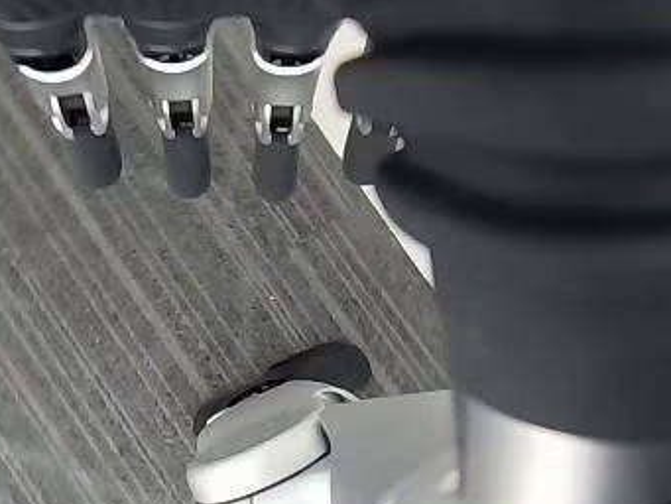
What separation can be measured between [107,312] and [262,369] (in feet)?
0.564

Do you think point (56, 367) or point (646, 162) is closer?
point (646, 162)

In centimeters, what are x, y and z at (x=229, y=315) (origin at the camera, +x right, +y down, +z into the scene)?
(-11.2, 6.7, 63.2)

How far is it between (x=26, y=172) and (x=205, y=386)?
0.293 m

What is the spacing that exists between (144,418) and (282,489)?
1.180ft

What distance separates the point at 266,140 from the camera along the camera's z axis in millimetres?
204

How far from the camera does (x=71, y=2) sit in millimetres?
88

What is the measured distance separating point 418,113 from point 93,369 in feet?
2.002

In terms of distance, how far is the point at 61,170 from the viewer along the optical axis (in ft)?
2.083

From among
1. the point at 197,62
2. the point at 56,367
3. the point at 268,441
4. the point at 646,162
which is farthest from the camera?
the point at 56,367

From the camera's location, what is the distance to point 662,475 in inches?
3.44

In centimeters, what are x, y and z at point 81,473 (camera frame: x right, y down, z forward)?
(-25.7, 22.4, 58.3)

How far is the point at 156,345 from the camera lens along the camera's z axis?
2.019 ft

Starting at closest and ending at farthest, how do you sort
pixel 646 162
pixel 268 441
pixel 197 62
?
1. pixel 646 162
2. pixel 197 62
3. pixel 268 441

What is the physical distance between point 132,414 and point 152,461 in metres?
0.052

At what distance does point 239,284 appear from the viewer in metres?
0.640

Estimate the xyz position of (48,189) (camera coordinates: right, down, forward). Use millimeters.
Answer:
(-301, -65, 628)

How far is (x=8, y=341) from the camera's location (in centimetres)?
59.4

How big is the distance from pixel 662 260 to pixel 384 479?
0.545 ft

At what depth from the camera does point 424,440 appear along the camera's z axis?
207mm

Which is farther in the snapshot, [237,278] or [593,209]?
[237,278]

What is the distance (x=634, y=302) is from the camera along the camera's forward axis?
0.208 feet

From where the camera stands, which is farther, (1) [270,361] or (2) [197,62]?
(1) [270,361]
